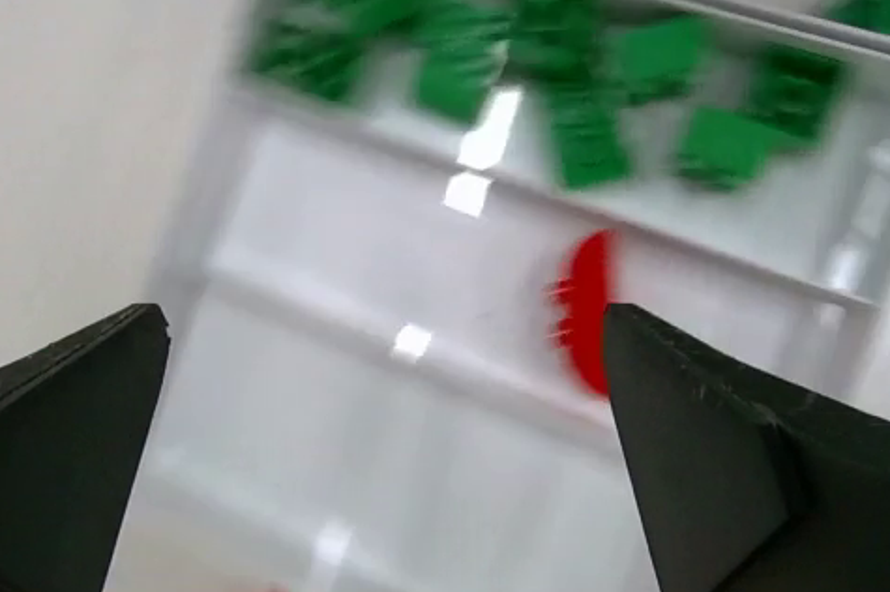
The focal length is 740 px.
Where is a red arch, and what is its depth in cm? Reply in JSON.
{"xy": [585, 313], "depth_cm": 27.2}
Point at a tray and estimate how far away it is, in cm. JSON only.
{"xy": [364, 248], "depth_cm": 32.8}
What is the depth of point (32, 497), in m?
0.10
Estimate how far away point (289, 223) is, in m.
0.34
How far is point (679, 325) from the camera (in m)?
0.29
